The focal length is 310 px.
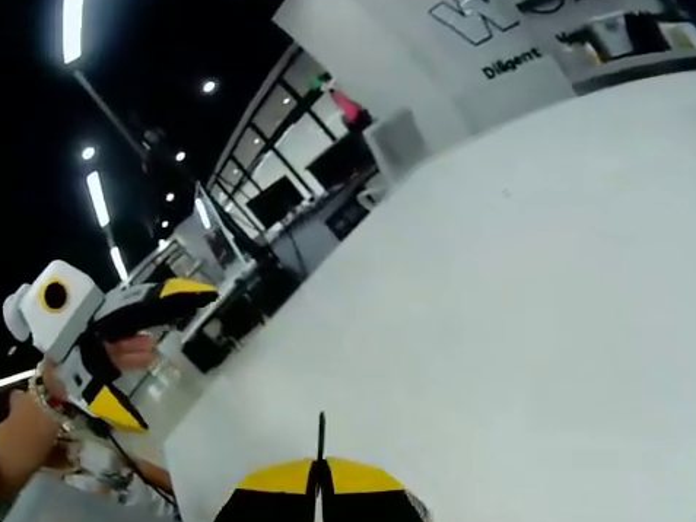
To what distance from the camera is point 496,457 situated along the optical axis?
134 mm

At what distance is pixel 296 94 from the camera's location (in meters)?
3.26

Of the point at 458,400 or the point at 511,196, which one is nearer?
the point at 458,400

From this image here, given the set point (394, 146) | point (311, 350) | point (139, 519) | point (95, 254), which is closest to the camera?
point (139, 519)

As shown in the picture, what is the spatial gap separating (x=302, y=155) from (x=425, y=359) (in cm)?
394.4

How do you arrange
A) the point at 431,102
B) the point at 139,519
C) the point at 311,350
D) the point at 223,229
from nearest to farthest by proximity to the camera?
the point at 139,519
the point at 311,350
the point at 223,229
the point at 431,102

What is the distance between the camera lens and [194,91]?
2.71 m

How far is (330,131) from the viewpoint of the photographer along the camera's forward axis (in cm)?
340.9

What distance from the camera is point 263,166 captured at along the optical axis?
14.092 ft

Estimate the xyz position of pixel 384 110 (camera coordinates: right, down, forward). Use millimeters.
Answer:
(309, -1218, 2257)

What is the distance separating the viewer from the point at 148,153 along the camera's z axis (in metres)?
0.48

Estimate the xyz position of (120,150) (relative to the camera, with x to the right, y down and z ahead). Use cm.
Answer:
(-228.2, -125.5, 241.5)

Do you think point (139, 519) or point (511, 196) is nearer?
point (139, 519)

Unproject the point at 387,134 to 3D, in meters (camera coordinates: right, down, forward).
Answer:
(0.226, -0.702, 1.602)

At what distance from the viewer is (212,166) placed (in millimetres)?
4362

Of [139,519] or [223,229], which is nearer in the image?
[139,519]

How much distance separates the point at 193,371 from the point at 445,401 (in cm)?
379.2

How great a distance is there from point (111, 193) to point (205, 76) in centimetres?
173.1

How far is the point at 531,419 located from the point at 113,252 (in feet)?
16.62

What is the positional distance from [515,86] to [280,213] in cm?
226.4

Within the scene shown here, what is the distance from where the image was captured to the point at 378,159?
5.323ft

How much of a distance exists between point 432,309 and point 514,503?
214 mm

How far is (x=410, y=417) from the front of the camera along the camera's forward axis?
202mm
